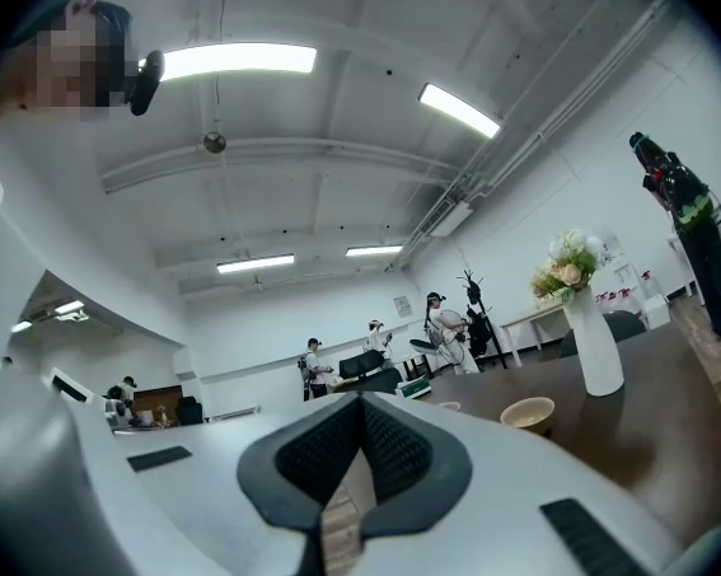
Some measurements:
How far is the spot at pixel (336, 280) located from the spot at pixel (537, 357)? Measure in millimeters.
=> 4162 mm
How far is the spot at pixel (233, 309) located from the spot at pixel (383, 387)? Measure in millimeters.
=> 3552 mm
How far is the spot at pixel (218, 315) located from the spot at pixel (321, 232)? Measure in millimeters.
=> 2657 mm
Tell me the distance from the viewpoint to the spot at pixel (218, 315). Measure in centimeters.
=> 334.6 cm
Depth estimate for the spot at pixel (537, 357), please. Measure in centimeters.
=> 212.7 cm
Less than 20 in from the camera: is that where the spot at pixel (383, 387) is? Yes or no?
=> No
